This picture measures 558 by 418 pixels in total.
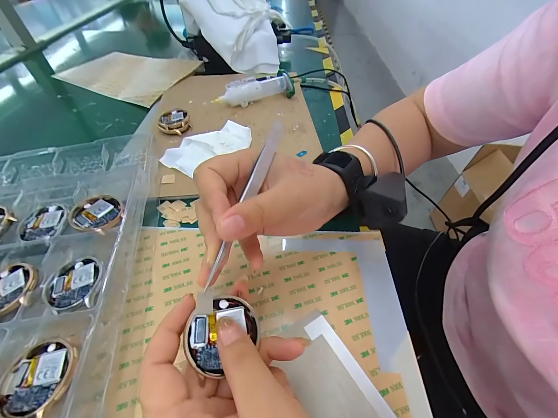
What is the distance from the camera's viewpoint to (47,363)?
0.169 metres

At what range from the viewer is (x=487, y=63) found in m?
0.234

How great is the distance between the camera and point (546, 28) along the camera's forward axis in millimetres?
193

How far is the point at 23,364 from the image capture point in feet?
0.560

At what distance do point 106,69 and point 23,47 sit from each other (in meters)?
0.291

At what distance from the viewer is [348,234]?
0.274 meters

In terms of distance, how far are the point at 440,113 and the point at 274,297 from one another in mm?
257

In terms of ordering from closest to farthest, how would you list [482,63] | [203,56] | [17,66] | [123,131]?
[482,63] → [123,131] → [203,56] → [17,66]

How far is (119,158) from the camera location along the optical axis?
1.092ft

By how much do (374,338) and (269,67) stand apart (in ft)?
1.661

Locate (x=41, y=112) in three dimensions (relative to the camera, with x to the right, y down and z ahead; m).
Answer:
(-0.423, -0.172, 0.448)

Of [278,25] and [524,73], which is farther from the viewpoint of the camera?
[278,25]

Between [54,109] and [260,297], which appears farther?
[54,109]

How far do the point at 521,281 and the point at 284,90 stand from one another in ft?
1.349

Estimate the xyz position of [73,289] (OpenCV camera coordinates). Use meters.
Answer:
(-0.165, 0.065, 0.202)

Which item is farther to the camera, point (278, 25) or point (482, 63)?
point (278, 25)

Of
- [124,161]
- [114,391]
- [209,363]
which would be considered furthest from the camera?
[124,161]

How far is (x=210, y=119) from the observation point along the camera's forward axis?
40.8cm

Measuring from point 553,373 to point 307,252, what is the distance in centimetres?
18.2

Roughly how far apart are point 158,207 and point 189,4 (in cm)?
43.7

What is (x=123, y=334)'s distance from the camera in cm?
20.8

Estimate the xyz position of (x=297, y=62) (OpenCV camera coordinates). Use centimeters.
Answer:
(4.7, -36.5, 62.5)

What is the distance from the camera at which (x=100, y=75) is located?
0.538m
